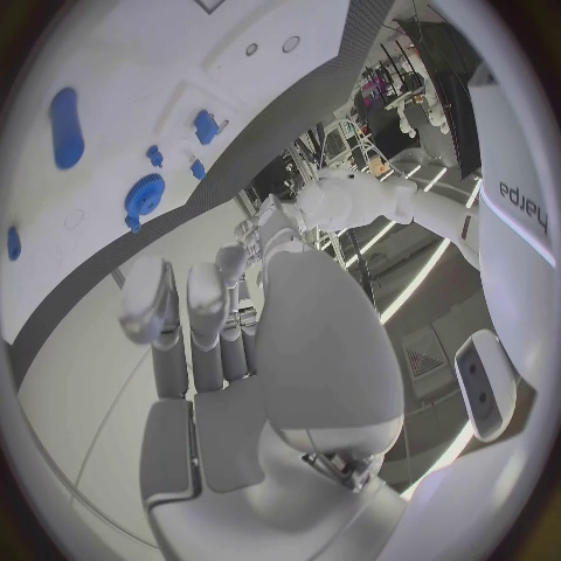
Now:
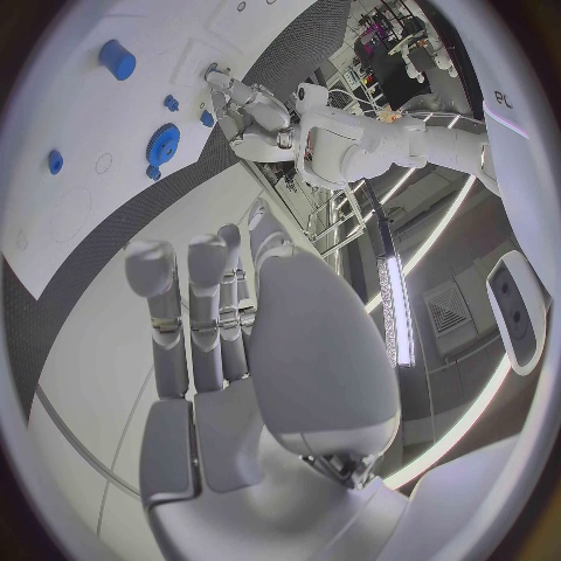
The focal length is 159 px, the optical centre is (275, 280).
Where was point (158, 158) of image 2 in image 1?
[138, 210]
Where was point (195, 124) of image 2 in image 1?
[183, 176]
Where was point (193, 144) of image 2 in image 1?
[180, 190]
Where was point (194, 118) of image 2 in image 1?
[182, 171]
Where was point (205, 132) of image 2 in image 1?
[194, 179]
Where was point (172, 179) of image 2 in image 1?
[155, 221]
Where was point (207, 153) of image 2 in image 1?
[195, 196]
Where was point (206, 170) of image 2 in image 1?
[193, 210]
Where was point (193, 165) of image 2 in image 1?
[179, 207]
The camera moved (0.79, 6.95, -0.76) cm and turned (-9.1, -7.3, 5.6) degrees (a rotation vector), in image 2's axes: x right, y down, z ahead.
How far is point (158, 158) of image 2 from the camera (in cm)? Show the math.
Same point in image 1: (138, 210)
Lens distortion: too large to triangulate
Depth by eye ≈ 17.8 cm
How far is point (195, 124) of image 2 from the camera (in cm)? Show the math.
Same point in image 1: (183, 176)
Lens distortion: too large to triangulate
Depth by eye ≈ 22.1 cm
